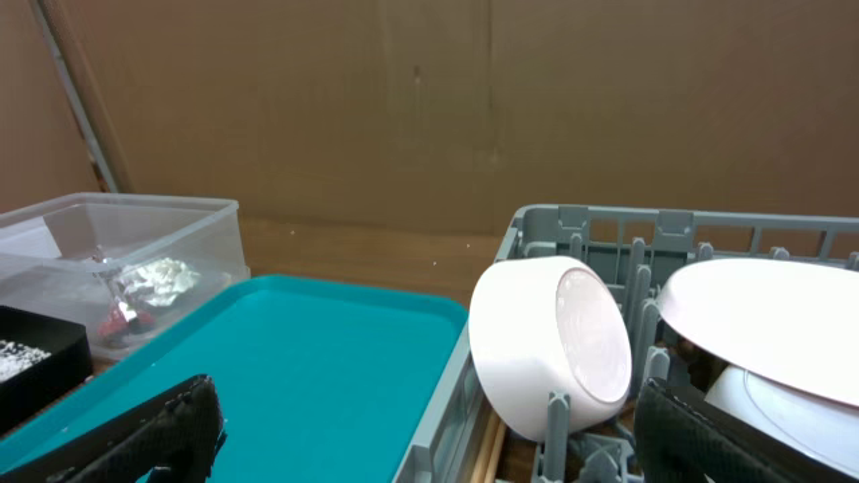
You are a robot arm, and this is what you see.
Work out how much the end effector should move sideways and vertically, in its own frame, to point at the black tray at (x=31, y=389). 13.2 in to the left, then 7.7 in down.
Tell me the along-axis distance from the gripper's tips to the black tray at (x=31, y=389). ~8.1 in.
